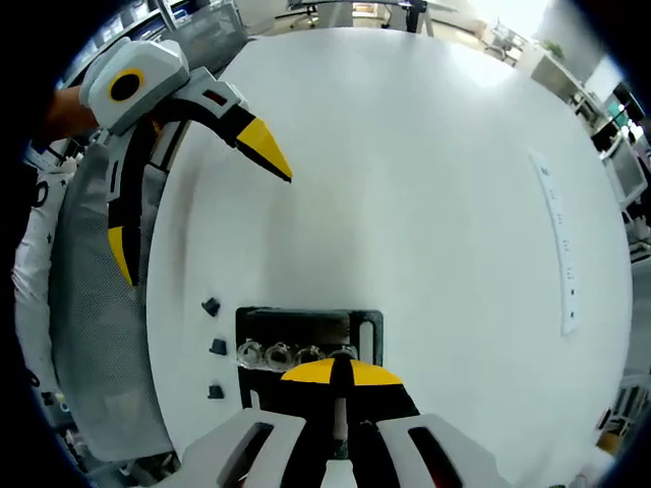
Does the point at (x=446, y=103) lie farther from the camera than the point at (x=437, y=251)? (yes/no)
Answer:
Yes.
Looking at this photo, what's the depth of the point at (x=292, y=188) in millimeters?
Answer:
215 mm.
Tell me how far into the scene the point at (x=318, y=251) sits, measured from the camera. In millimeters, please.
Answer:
202 mm.
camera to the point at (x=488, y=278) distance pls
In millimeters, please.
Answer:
189 mm.
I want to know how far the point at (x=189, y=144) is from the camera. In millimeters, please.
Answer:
243 mm.
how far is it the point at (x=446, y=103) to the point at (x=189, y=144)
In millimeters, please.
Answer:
402 mm.
